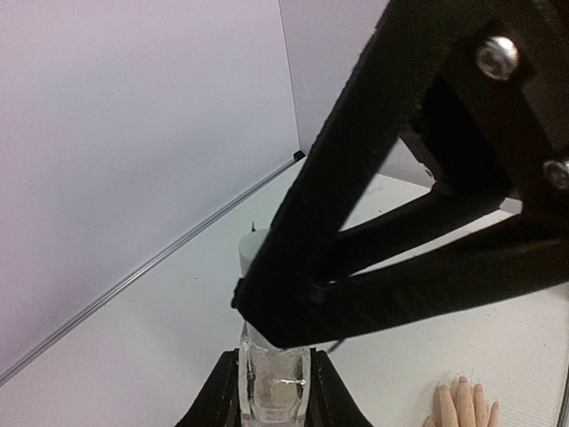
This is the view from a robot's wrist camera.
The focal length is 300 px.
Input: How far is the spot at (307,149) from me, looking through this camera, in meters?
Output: About 0.867 m from the camera.
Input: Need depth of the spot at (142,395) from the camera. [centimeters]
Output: About 33.8 cm from the camera.
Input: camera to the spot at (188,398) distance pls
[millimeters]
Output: The depth is 332 mm.
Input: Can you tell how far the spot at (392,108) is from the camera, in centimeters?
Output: Approximately 3.8 cm.
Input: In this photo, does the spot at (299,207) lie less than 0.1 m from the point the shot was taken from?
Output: Yes.
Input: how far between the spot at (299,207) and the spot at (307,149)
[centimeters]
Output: About 83.9 cm.
